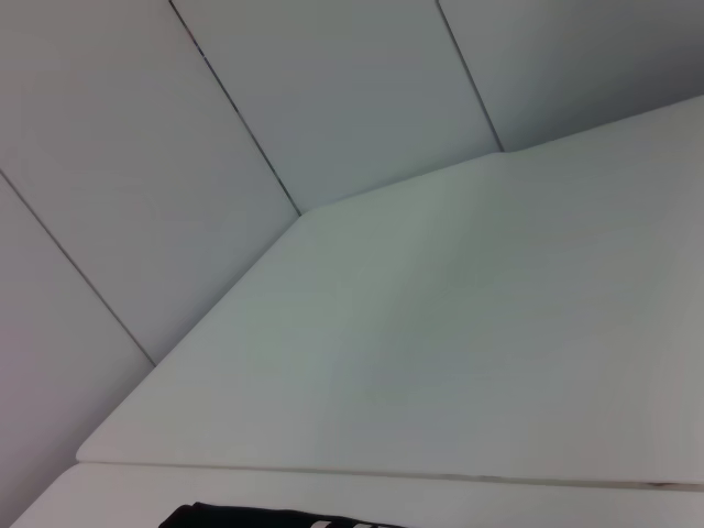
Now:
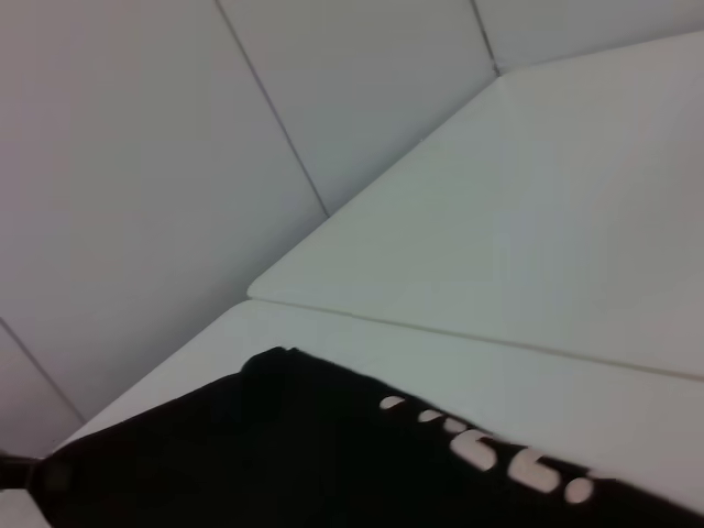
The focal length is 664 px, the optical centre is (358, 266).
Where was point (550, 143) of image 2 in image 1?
[334, 277]
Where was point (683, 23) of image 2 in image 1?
[431, 164]
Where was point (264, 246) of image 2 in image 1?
[91, 406]
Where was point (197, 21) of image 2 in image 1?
[1, 213]
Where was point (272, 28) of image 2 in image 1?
[76, 207]
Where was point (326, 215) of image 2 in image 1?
[152, 364]
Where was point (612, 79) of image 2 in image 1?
[382, 215]
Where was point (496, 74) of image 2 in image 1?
[298, 214]
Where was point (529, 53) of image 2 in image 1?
[321, 195]
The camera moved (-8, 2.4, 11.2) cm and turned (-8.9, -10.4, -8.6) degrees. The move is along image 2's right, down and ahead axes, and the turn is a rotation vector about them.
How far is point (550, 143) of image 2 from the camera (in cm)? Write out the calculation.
Same point in image 1: (334, 277)
Lens distortion: small
With the camera's turn undone = (334, 277) rotated by (8.9, 10.4, 8.6) degrees = (462, 178)
Disparity in x = 462 - 550 = -88 px
Pixels from centre = 462 - 358 = 104 px
Depth = (focal length * move right - pixels from centre * move ahead) / disparity = (664 * (-8) - 104 * 11.2) / (-88) = (-5312 - 1164.8) / (-88) = -6476.8 / (-88) = 73.6 cm
